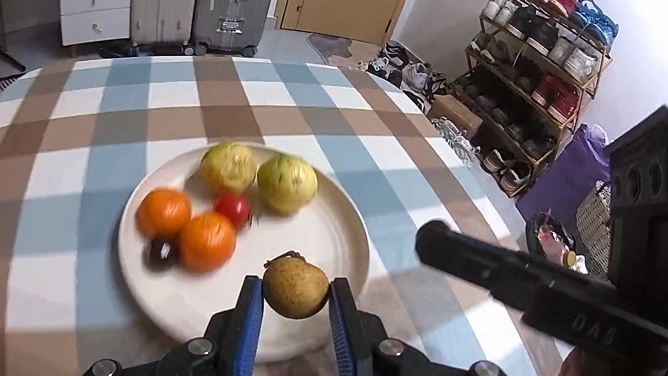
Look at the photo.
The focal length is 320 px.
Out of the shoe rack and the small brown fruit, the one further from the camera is the shoe rack.
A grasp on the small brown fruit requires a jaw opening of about 0.03 m.
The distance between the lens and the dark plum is 0.21 m.
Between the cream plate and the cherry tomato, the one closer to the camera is the cherry tomato.
